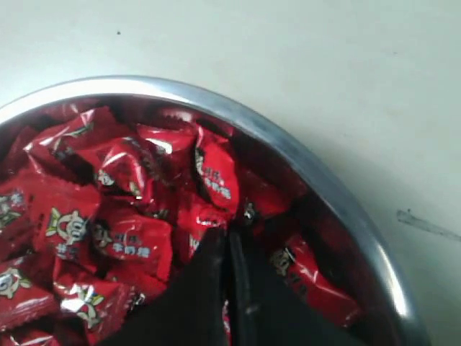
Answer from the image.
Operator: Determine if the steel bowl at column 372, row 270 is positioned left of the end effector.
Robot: no
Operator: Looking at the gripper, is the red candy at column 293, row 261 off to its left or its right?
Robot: right
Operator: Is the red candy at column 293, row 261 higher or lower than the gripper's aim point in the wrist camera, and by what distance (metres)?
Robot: down: 0.003 m
